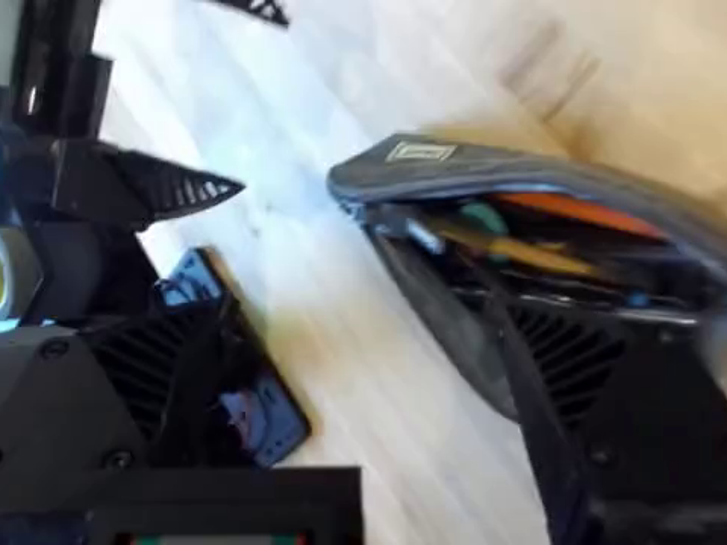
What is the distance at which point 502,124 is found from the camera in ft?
1.114

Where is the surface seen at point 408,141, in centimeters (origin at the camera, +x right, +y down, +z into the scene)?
(2.8, -8.2, 34.6)

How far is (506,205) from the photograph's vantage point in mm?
297

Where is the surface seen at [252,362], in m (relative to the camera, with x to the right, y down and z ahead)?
(-0.096, 0.077, 0.475)

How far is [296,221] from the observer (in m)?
0.442

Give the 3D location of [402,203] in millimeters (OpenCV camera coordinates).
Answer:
(19, -35, 278)

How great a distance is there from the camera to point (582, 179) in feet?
0.739

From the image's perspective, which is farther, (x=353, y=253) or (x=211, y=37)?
(x=211, y=37)

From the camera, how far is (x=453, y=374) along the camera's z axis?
37.6cm

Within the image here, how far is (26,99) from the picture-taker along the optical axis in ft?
0.918

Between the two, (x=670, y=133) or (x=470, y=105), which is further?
(x=470, y=105)

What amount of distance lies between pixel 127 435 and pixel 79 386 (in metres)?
0.022

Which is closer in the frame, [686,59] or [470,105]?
[686,59]

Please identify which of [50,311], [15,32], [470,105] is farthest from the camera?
[50,311]

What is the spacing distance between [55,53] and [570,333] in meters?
0.285

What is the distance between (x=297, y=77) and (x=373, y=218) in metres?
0.196

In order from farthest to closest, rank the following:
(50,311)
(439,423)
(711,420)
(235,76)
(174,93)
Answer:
(50,311)
(174,93)
(235,76)
(439,423)
(711,420)

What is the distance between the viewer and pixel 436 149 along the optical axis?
32.6 cm

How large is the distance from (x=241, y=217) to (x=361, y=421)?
0.199 metres

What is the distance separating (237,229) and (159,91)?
6.42 inches

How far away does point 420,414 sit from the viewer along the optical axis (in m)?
0.395

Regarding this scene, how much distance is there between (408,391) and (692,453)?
0.298m

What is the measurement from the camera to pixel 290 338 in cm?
46.0
